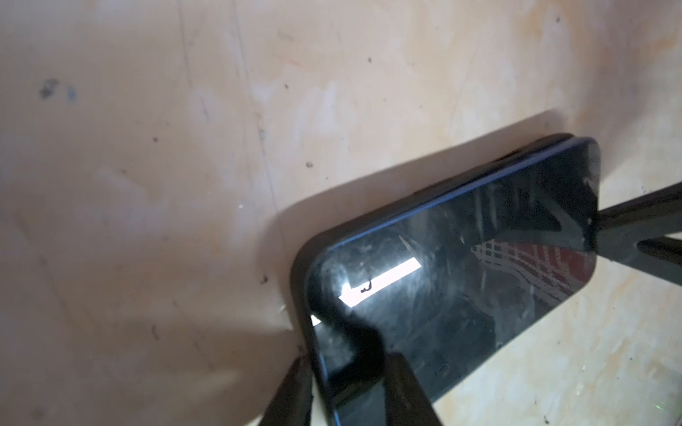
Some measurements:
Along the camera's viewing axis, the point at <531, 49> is 12 cm out.
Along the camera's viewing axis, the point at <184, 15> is 7 cm out.
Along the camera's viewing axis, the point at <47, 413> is 7 cm out.
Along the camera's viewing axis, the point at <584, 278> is 15 cm out.
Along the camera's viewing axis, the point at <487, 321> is 12 cm out.
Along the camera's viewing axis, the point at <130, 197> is 7 cm out.
